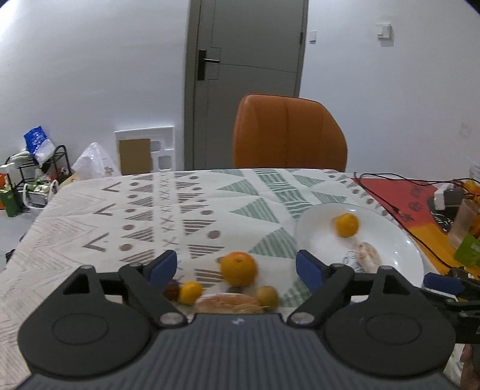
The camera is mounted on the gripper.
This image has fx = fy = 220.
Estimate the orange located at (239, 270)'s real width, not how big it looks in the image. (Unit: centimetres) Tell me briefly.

Roughly 4.1 cm.

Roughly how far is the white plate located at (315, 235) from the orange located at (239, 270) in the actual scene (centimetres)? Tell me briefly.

13.8 cm or so.

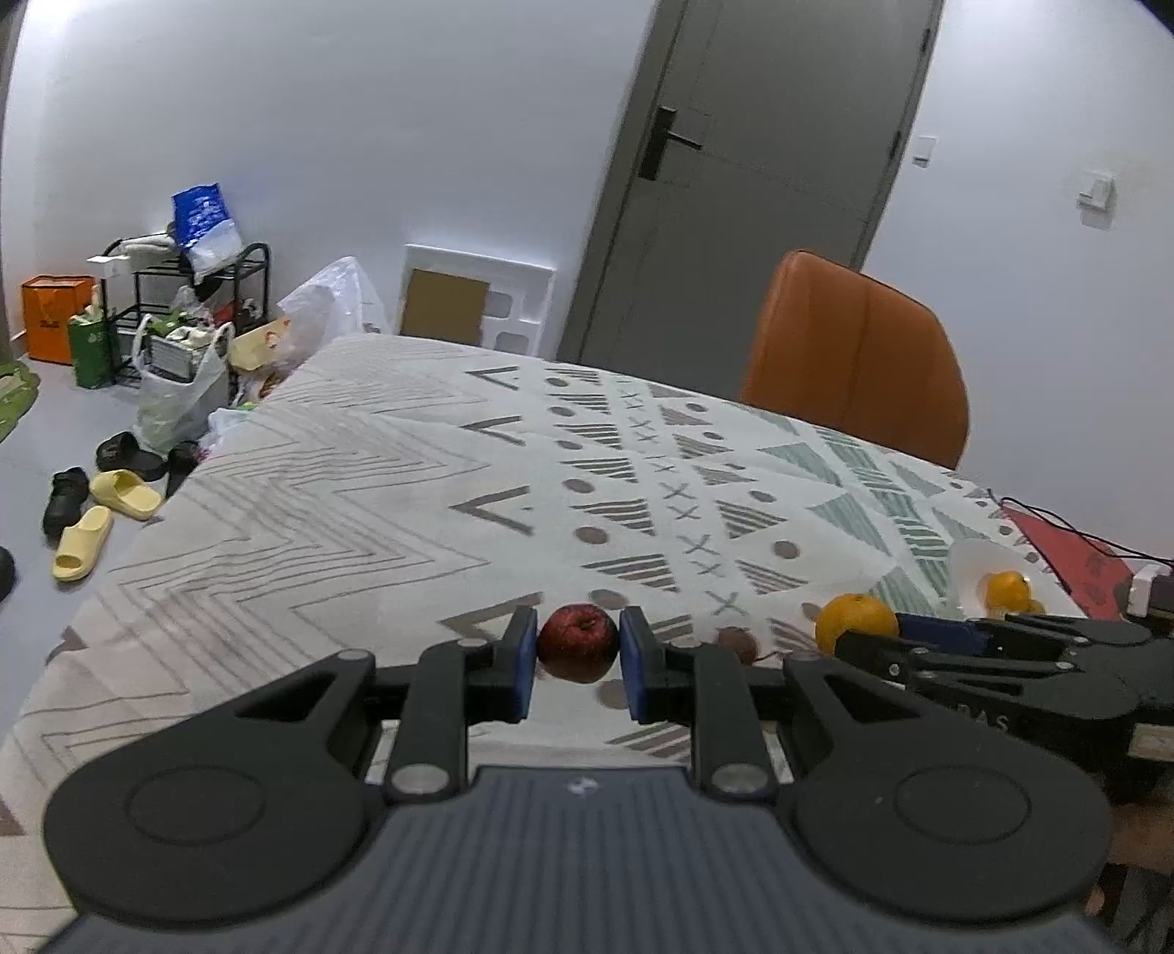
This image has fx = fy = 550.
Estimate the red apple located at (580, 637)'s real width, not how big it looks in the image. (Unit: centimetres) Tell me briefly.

Roughly 2.0 cm.

